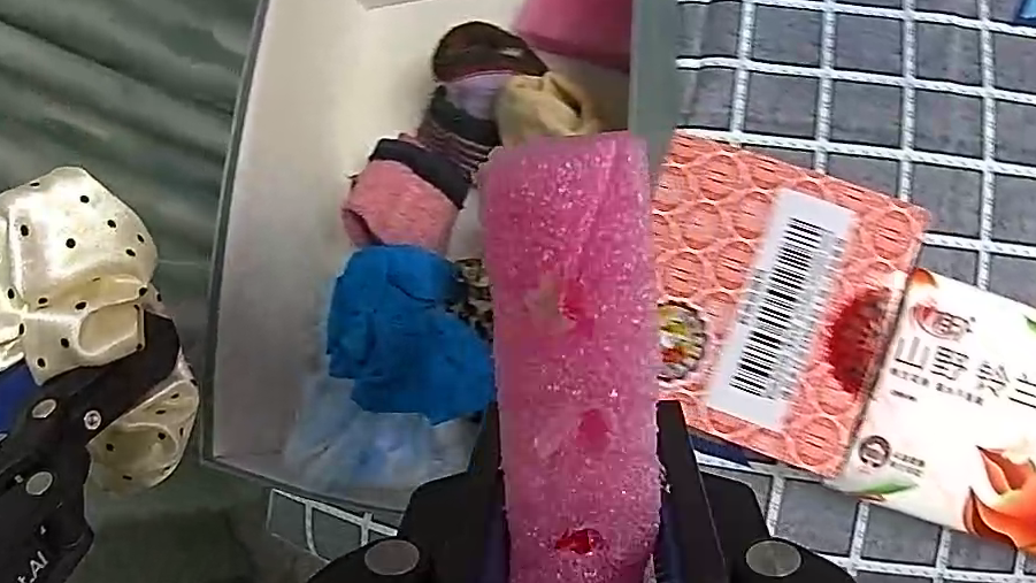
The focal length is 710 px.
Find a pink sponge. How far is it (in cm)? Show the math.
Pixel: (560, 204)
Opposite edges: (497, 391), (656, 382)
Size in pixels = √((656 − 497)² + (391 − 382)²) = 159 px
Real size ≈ 1.9 cm
Distance from the camera = focal length × real size / size in pixels = 710 × 1.9 / 159 = 8.5 cm
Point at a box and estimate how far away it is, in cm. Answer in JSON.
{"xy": [1020, 427], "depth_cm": 22.4}
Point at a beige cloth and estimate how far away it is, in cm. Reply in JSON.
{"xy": [55, 291], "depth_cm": 13.8}
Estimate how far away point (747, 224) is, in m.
0.188
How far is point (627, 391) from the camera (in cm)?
8.3
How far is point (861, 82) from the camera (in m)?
0.328
